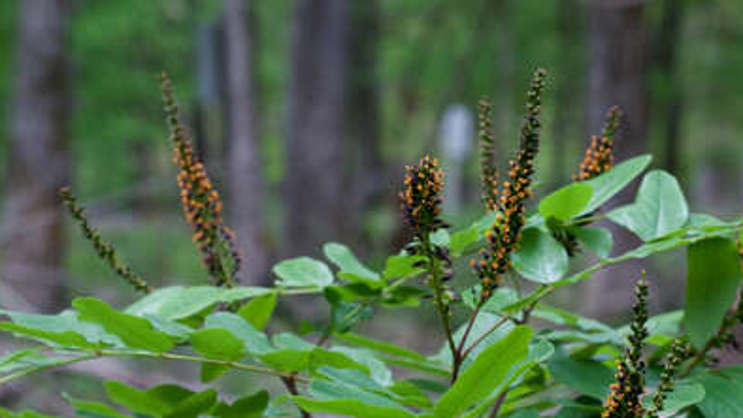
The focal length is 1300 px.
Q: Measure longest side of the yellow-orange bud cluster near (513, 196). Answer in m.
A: 0.083 metres or so.
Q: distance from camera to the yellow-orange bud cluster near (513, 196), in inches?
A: 17.6 inches or so.
